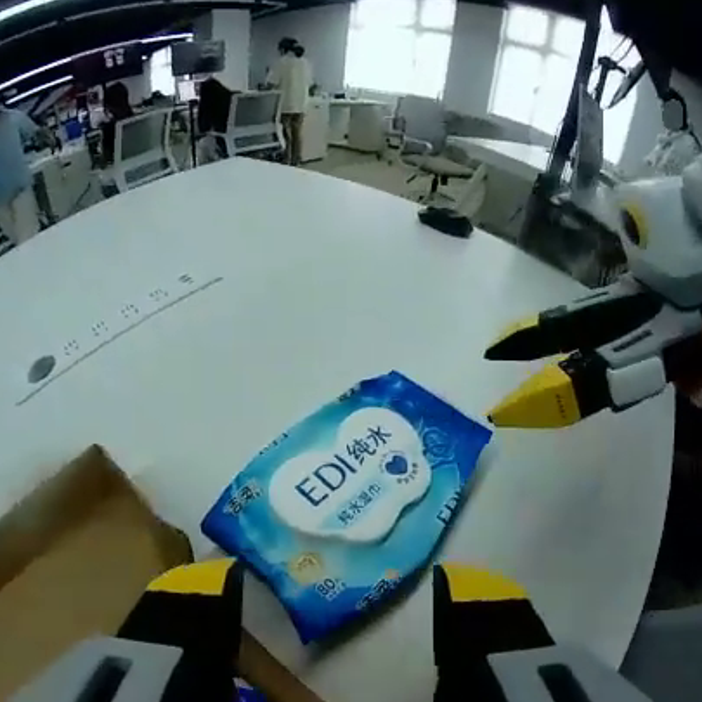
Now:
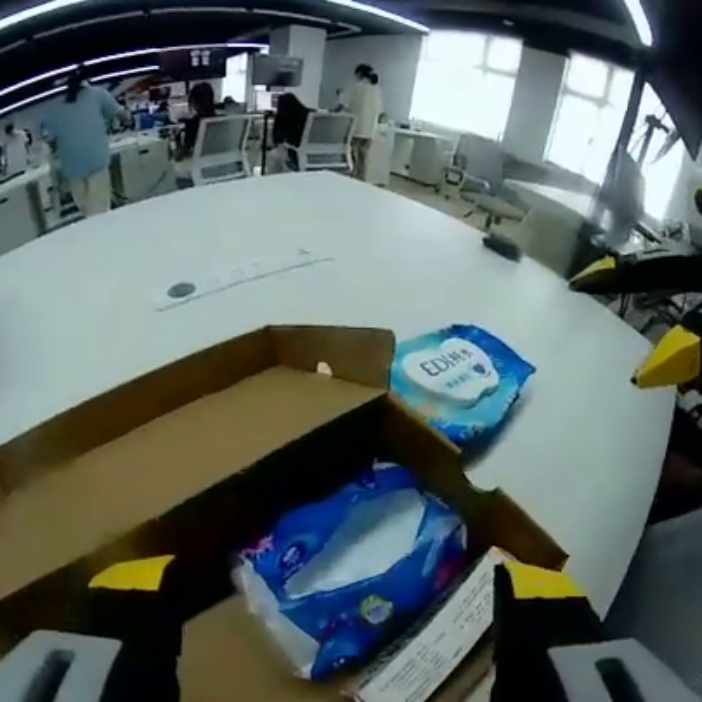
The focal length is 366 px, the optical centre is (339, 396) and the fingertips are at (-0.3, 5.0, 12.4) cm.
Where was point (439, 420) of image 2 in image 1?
[323, 586]
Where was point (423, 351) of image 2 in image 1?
[307, 452]
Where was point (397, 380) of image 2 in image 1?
[261, 521]
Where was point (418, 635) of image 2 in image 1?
out of view
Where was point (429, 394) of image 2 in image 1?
[310, 539]
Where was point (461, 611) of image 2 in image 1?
out of view
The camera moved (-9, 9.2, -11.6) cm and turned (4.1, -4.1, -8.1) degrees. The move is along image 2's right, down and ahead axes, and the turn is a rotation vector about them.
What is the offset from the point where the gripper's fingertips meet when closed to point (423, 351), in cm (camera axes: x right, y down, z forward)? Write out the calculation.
In image 1: (307, 452)
Lens distortion: small
Without the rotation = (307, 452) rotated by (-4.1, 4.1, 8.1) degrees = (323, 475)
Shift in y = 475 - 351 = 124 px
Pixels from centre = 475 - 396 = 79 px
Depth = (focal length · move down - pixels from centre · move ahead) / shift = (366 · 9.2 - 79 · (-11.6)) / 124 = (3367.2 - (-916.4)) / 124 = 4283.6 / 124 = 34.5 cm
Right of the camera ≈ 8.2 cm
Down from the camera ≈ -4.4 cm
From the fingertips = (right, down, depth) - fingertips = (8.2, -4.4, 34.5) - (-0.3, 5.0, 12.4) = (8.5, -9.4, 22.1) cm
Between the fingers? no
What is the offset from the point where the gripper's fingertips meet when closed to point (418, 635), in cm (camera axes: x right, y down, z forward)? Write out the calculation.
In image 1: out of view, so can't triangulate
Estimated depth ≈ 15.1 cm
Right of the camera ≈ 3.9 cm
Down from the camera ≈ 11.8 cm
From the fingertips = (right, down, depth) - fingertips = (3.9, 11.8, 15.1) - (-0.3, 5.0, 12.4) = (4.2, 6.8, 2.7) cm
Between the fingers? no
